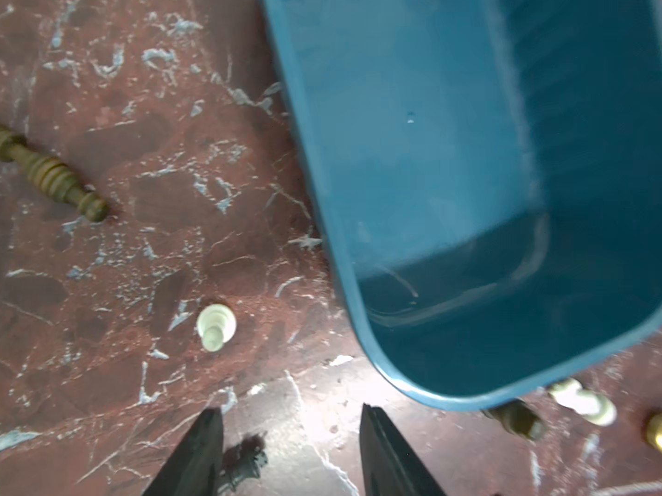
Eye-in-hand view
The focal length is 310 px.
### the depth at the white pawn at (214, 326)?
roughly 15.9 cm

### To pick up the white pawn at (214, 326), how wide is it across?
roughly 2.0 cm

